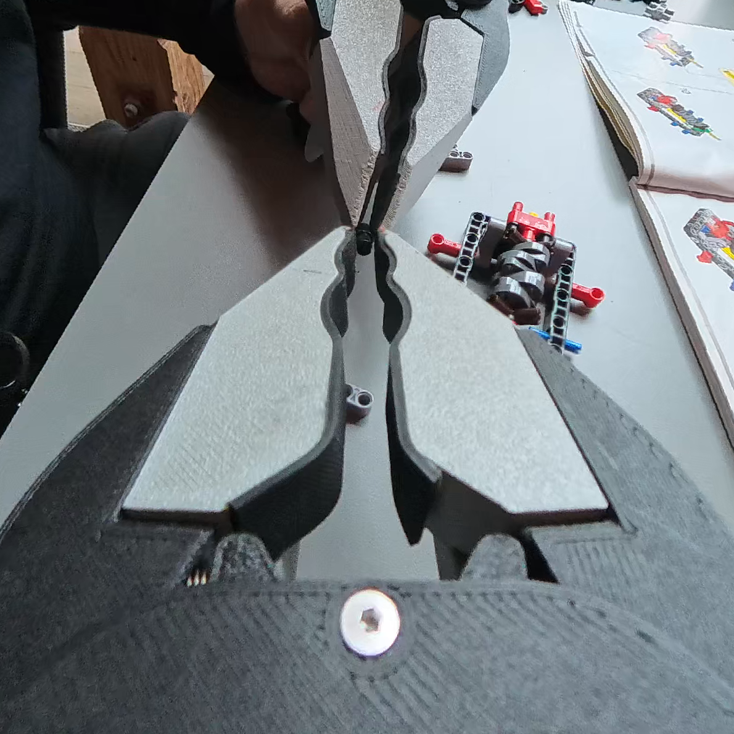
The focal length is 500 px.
Prompt: Estimate the distance from the camera to the spot at pixel (328, 602). [centimeters]
Response: Roughly 5.6 centimetres.

Prompt: I wonder if the spot at pixel (675, 321) is further away from the camera than the spot at pixel (97, 218). Answer yes or no.
Response: No.

Prompt: Where along the depth axis is the spot at pixel (295, 379), counting from the camera (centimeters)?
Response: Roughly 8.6 centimetres.

Prompt: What's the spatial distance between the spot at pixel (335, 609) and the spot at pixel (97, 218) (centimeters)?
Response: Roughly 38.3 centimetres.

